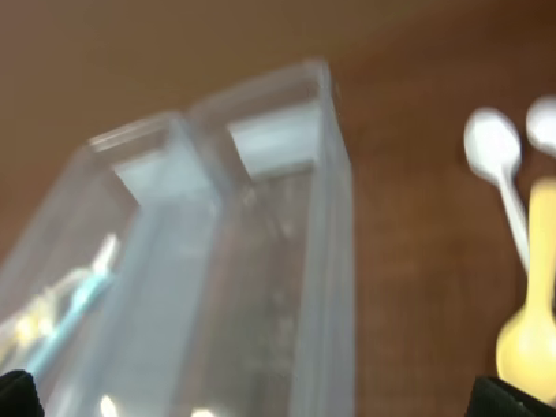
How far ahead of your fingertips is the yellow spoon at (534,361), counting only the way the gripper faces (centimeters)?
Still 10.9 cm.

How far in front of the end effector tip, along its axis, is the white spoon at (492,144) (centimeters)?
Approx. 26.0 cm.

Tell me whether the white spoon at (492,144) sits left of the fingers. Answer yes or no.
No.

Left or right of the gripper: the yellow spoon at (534,361)?
The answer is right.

